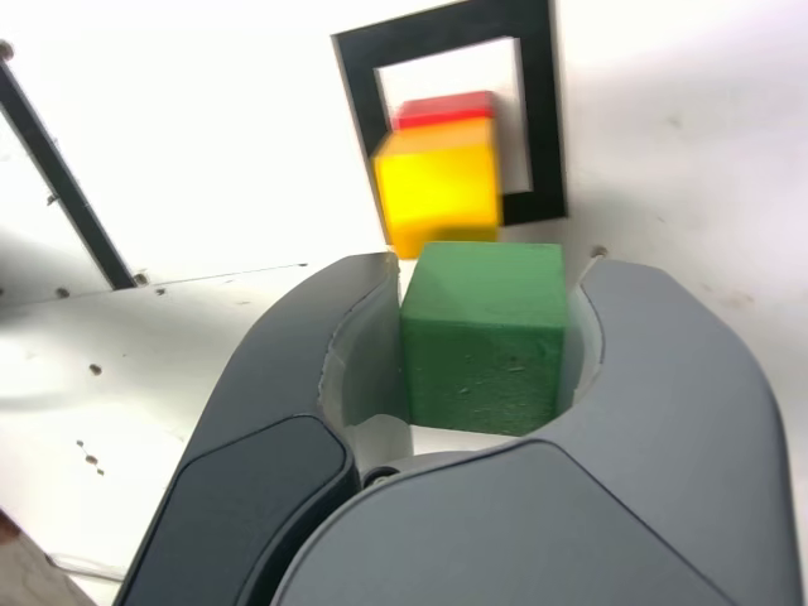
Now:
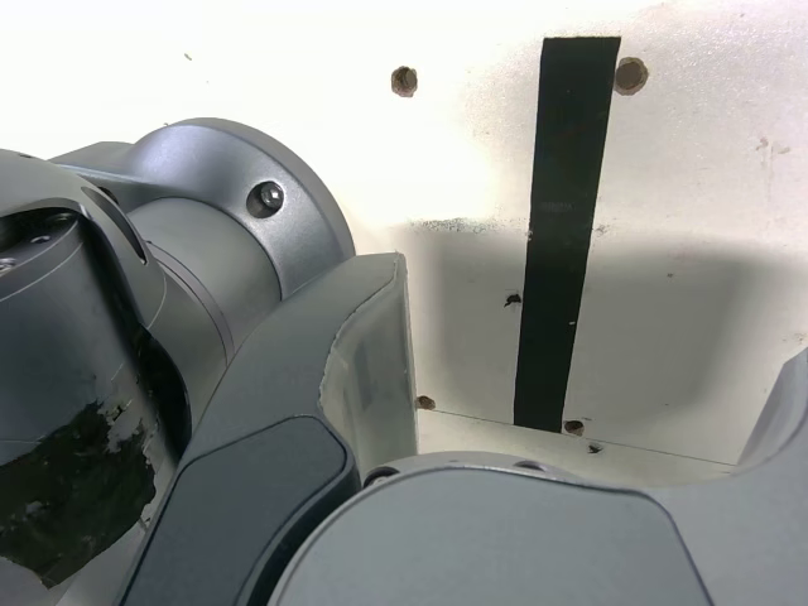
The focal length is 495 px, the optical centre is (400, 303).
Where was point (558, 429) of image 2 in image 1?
[135, 284]
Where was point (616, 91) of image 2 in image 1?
[4, 58]
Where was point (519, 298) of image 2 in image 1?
[53, 197]
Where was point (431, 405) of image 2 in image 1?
[65, 294]
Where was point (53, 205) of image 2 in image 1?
out of view
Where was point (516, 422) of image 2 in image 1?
[113, 287]
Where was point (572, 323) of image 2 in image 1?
[86, 205]
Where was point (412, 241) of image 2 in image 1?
out of view
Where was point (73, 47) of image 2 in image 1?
out of view
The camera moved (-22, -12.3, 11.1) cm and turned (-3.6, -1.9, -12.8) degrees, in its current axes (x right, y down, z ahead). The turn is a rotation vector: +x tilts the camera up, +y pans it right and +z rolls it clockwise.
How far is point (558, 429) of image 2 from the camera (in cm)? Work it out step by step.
Match in image 1: (135, 284)
Lens distortion: small
Corrected for the turn = (135, 284) rotated by (3.6, 1.9, 12.8) degrees = (168, 198)
Parallax in x = 168 - 558 = -390 px
Pixels from centre = 168 - 400 = -232 px
Depth = (focal length * move right - pixels from centre * move ahead) / parallax = (495 * (-22) - (-232) * 11.1) / (-390) = (-10890 - (-2575.2)) / (-390) = -8314.8 / (-390) = 21.3 cm
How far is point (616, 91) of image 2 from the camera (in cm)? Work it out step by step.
Match in image 1: (4, 58)
Lens distortion: small
Corrected for the turn = (4, 58) rotated by (3.6, 1.9, 12.8) degrees = (83, -58)
Parallax in x = 83 - 616 = -533 px
Pixels from centre = 83 - 400 = -317 px
Depth = (focal length * move right - pixels from centre * move ahead) / parallax = (495 * (-22) - (-317) * 11.1) / (-533) = (-10890 - (-3518.7)) / (-533) = -7371.3 / (-533) = 13.8 cm
